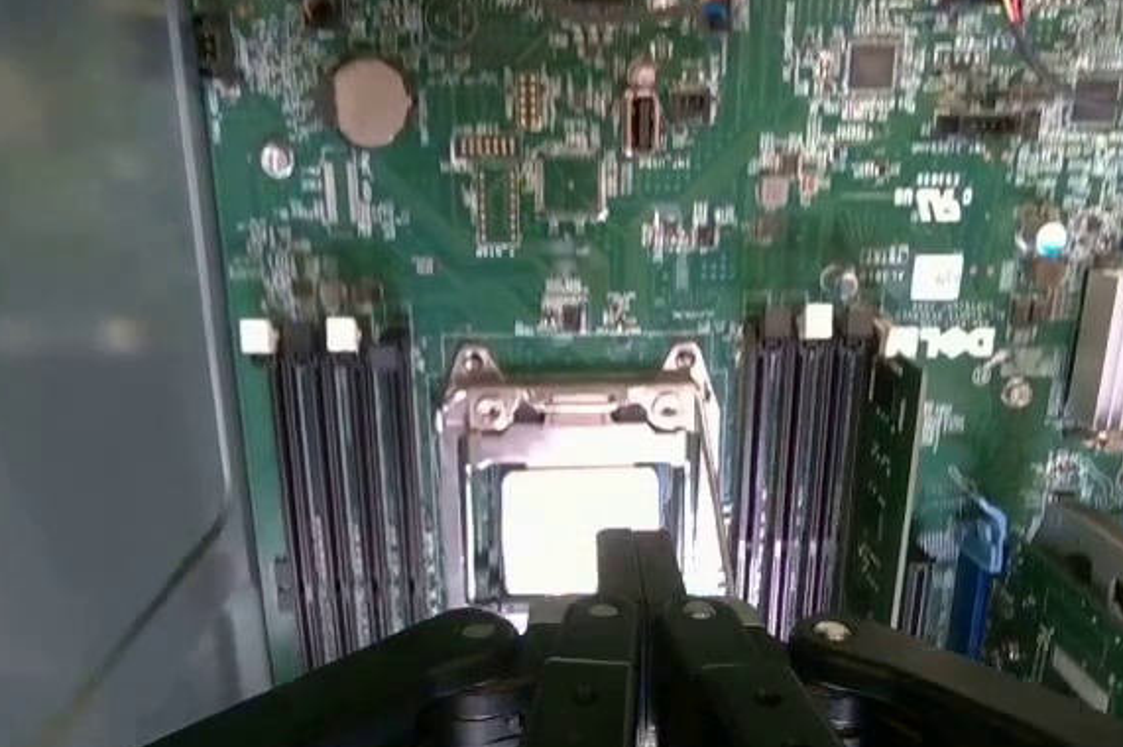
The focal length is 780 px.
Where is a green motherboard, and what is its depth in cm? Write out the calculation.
Location: (526, 185)
Edges: (232, 325), (1078, 315)
Apparent size = √((1078 - 232)² + (325 - 315)²) = 846 px
Real size ≈ 22.0 cm
Depth = focal length × real size / apparent size = 780 × 22.0 / 846 = 20.3 cm
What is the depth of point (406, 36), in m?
0.186
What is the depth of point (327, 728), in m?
0.080
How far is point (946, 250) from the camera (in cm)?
20.3
